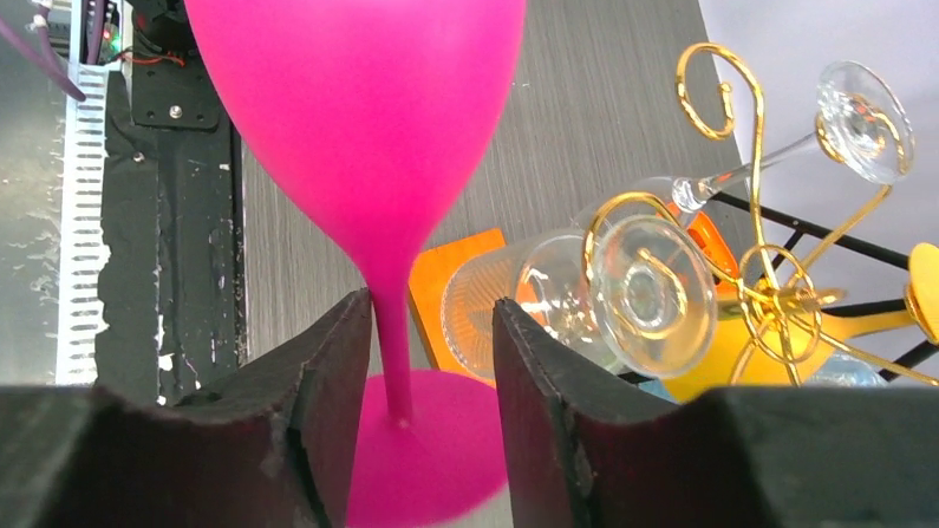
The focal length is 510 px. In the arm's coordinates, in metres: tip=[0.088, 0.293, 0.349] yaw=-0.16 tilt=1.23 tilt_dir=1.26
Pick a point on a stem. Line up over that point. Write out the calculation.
Stem: at (388, 294)
Spot straight below the gripper: (289, 374)
Gap right in the image ≈ -0.017 m (measured in the arm's xy plane; from this camera angle, the point appears right of the landing spot)
Gap up in the image ≈ -0.002 m
Image right, in the arm's axes = (cos(yaw), sin(yaw)) = (cos(-0.16), sin(-0.16)) = (0.987, -0.159)
Image up, in the arm's axes = (-sin(yaw), cos(yaw)) = (0.159, 0.987)
Move = gap right × image right + gap up × image up = -0.017 × (0.987, -0.159) + (-0.002) × (0.159, 0.987) = (-0.017, 0.001) m
New position = tip + move = (0.088, 0.293) + (-0.017, 0.001) = (0.071, 0.294) m
Length of the move = √((-0.017)² + 0.001²) = 0.017 m
Lined up already (within 0.02 m)? 0.017 < 0.02, so yes
